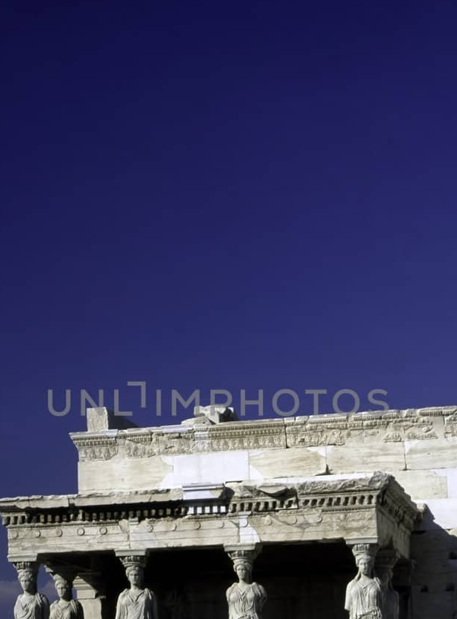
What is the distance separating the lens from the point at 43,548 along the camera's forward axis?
643 inches

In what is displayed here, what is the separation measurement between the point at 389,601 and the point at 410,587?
1757mm

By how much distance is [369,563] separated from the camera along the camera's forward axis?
15.5 metres

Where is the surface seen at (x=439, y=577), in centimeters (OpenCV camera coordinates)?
(242, 307, 1792)

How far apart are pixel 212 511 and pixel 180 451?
328 cm

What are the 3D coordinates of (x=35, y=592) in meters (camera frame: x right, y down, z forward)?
(-2.02, 2.97, 16.36)

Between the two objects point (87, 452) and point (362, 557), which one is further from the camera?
point (87, 452)

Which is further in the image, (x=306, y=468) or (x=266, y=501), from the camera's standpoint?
(x=306, y=468)

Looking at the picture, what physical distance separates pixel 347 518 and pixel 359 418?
10.1 feet

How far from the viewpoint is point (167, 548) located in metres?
16.1

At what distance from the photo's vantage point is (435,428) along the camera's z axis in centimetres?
1839

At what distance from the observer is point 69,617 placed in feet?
53.7

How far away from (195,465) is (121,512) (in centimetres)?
303

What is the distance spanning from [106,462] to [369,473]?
3366mm

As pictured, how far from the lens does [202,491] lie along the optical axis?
15912 millimetres

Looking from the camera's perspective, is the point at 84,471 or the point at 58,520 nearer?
the point at 58,520

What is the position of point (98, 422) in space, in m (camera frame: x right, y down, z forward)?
(-1.64, 1.43, 19.73)

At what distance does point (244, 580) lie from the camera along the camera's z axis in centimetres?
1582

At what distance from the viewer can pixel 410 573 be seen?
18.0 m

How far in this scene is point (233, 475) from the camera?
742 inches

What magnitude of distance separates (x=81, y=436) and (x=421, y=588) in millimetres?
4646
